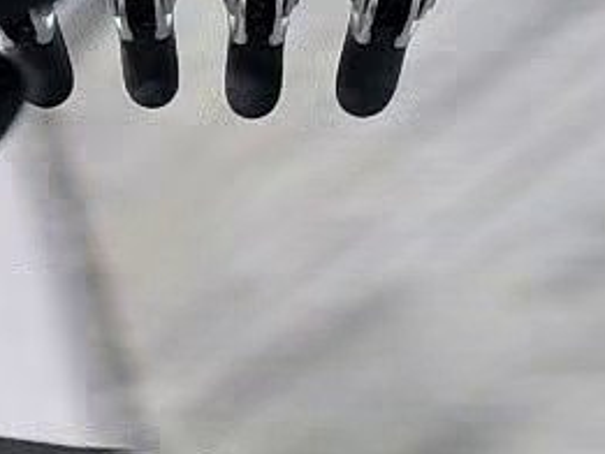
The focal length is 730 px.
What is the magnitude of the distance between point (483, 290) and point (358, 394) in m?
0.179

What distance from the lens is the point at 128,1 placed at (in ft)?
0.571

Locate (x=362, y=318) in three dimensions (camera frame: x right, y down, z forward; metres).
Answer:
(0.068, 0.106, 0.849)

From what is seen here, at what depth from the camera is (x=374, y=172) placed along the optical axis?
35.59 inches

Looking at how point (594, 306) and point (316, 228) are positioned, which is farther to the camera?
point (316, 228)

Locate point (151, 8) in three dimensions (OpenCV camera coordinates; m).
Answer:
(-0.036, -0.052, 0.175)

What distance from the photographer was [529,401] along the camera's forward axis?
705 mm

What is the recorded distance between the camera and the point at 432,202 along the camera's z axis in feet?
2.764

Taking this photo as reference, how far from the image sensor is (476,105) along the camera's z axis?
84.6cm

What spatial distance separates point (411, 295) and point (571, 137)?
0.723ft

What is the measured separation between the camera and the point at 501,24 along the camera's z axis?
860 mm

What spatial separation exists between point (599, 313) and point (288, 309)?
0.363 meters

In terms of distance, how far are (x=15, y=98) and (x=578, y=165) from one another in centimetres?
74.4

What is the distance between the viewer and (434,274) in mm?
811

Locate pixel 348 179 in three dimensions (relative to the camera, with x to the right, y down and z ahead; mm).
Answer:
(55, -57, 926)

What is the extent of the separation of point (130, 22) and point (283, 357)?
2.475 feet

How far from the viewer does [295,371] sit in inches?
34.88

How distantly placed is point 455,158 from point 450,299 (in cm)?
15.9

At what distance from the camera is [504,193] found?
791 millimetres
